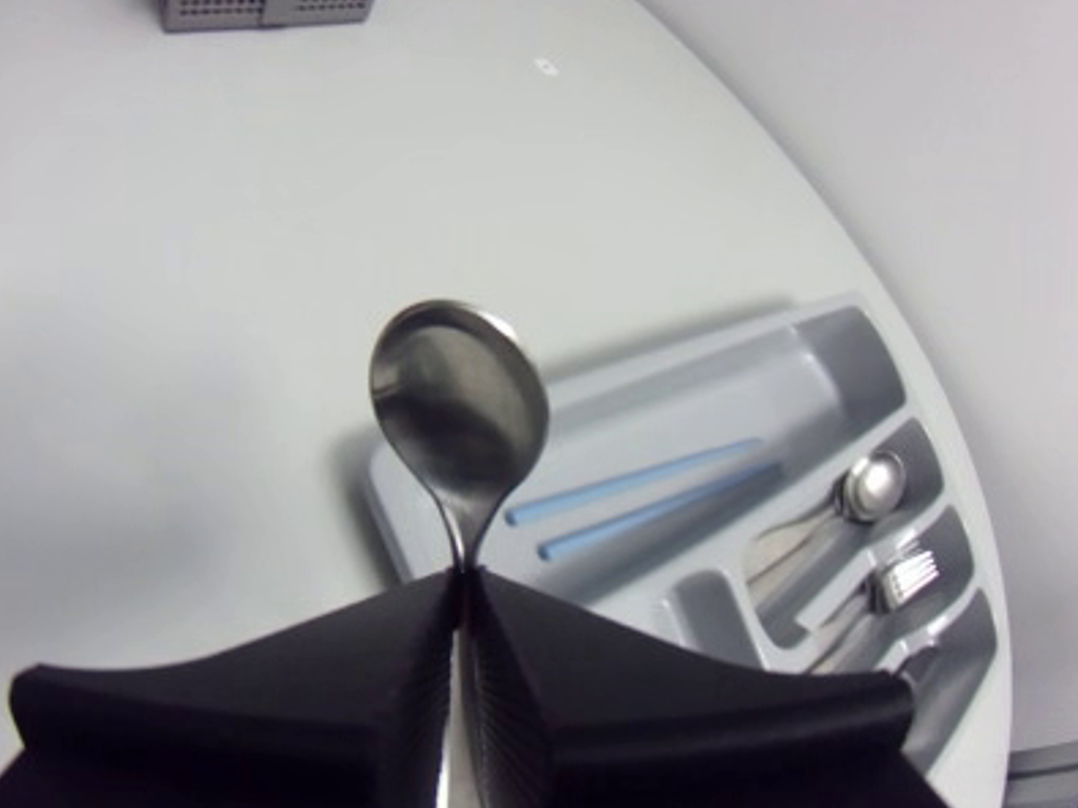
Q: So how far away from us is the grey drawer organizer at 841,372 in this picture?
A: 15.0 inches.
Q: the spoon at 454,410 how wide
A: 1.1 inches.
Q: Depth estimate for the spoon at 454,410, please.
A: 3.9 inches.
